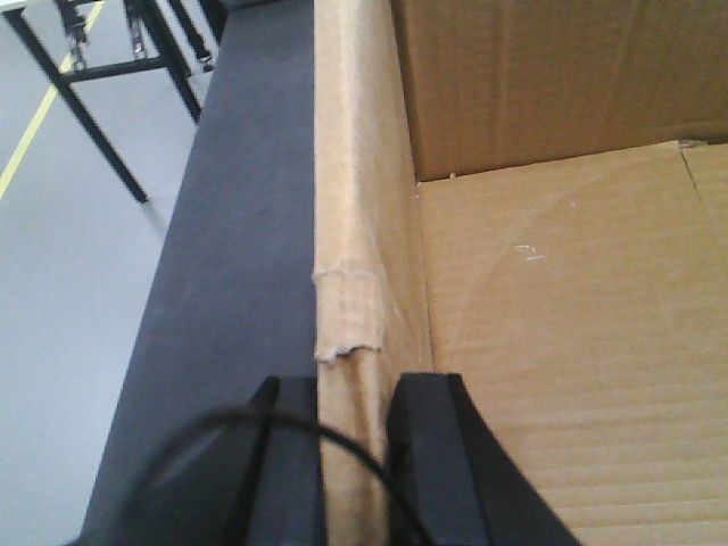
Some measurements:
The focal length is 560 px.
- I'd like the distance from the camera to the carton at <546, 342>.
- around 285 millimetres
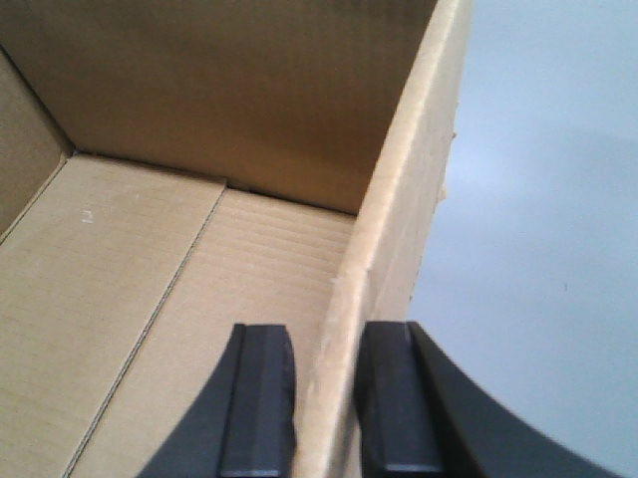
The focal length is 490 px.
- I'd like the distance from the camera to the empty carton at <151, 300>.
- around 322 millimetres
